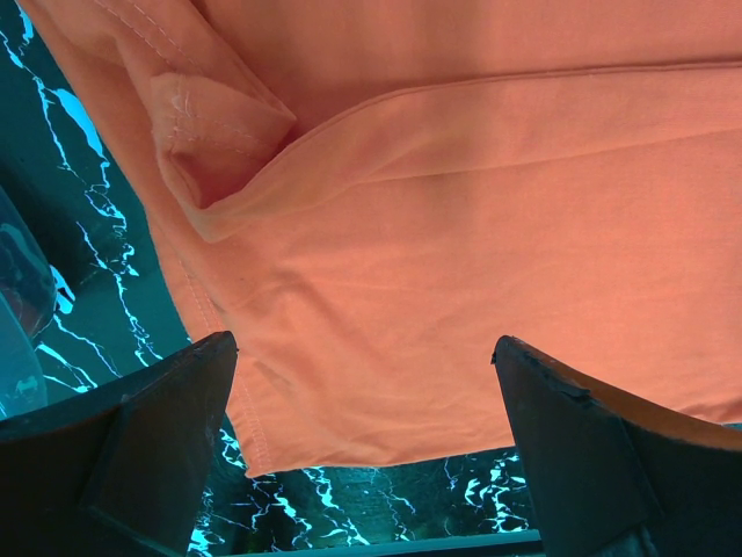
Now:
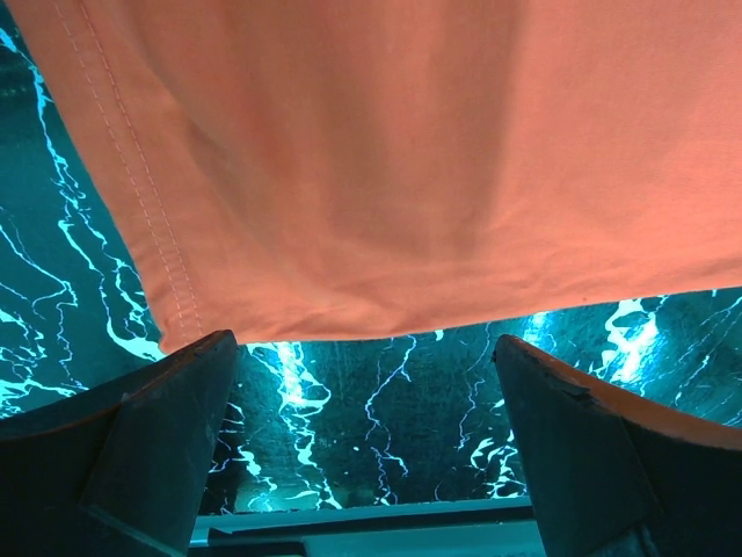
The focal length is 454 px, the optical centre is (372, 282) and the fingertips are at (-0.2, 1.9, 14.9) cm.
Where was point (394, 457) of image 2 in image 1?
[400, 498]
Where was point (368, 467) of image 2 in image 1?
[380, 507]
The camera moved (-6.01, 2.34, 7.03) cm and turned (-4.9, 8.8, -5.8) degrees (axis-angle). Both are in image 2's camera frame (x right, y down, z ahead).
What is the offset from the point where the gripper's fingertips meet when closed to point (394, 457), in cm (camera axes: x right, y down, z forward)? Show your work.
Match in image 1: (400, 498)
Lens distortion: small
Without the rotation = (400, 498) rotated by (4.9, -8.8, 5.8) degrees = (311, 451)
Parallax in x = 311 − 394 = -83 px
Pixels from centre = 311 − 372 = -61 px
Depth = (focal length × move right − pixels from centre × move ahead) ÷ parallax = (454 × (-6.01) − (-61) × 7.03) ÷ (-83) = (-2728.54 − (-428.83)) ÷ (-83) = -2299.71 ÷ (-83) = 27.7 cm
Right of the camera = (x − centre x) × depth ÷ focal length = (394 − 372) × 27.7 ÷ 454 = 1.3 cm
Down from the camera = (y − centre y) × depth ÷ focal length = (457 − 282) × 27.7 ÷ 454 = 10.7 cm
From the fingertips = (right, down, depth) − fingertips = (1.3, 10.7, 27.7) − (-0.2, 1.9, 14.9) = (1.5, 8.8, 12.8) cm
Between the fingers? no
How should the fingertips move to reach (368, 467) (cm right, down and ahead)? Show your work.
Match in image 1: (380, 507)
Lens distortion: small
Without the rotation = (380, 507) rotated by (4.9, -8.8, 5.8) degrees = (291, 459)
Parallax in x = 291 − 368 = -77 px
Pixels from centre = 291 − 372 = -81 px
Depth = (focal length × move right − pixels from centre × move ahead) ÷ parallax = (454 × (-6.01) − (-81) × 7.03) ÷ (-77) = (-2728.54 − (-569.43)) ÷ (-77) = -2159.11 ÷ (-77) = 28.0 cm
Right of the camera = (x − centre x) × depth ÷ focal length = (368 − 372) × 28.0 ÷ 454 = -0.2 cm
Down from the camera = (y − centre y) × depth ÷ focal length = (467 − 282) × 28.0 ÷ 454 = 11.4 cm
From the fingertips = (right, down, depth) − fingertips = (-0.2, 11.4, 28.0) − (-0.2, 1.9, 14.9) = (0.0, 9.5, 13.1) cm
Between the fingers? no
